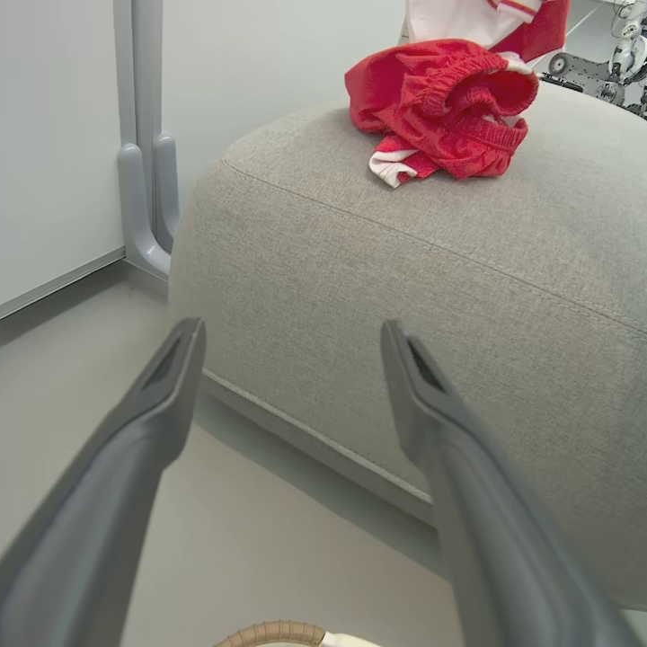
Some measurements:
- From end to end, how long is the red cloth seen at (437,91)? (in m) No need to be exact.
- close to 0.16 metres
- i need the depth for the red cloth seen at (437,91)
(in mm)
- That's 315 millimetres.
